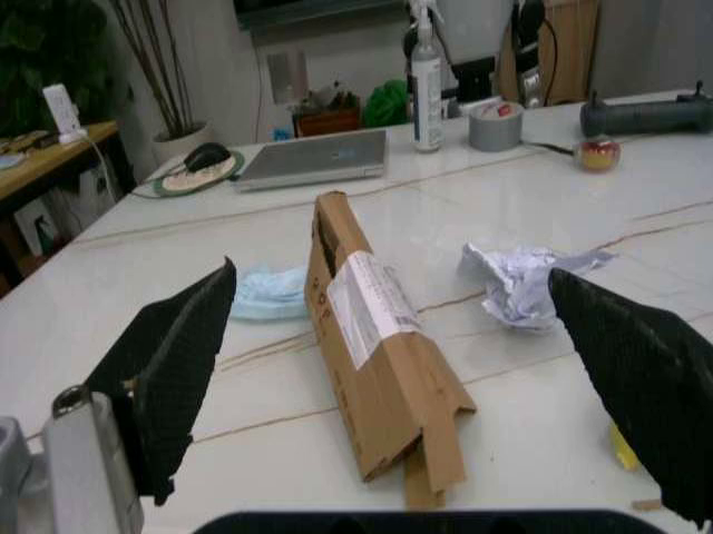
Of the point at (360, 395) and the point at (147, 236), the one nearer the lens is the point at (360, 395).
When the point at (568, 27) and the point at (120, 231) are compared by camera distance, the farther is the point at (568, 27).
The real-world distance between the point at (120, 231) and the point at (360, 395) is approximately 62.5 cm.
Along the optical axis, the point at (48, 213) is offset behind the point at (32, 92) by 41.0 cm.
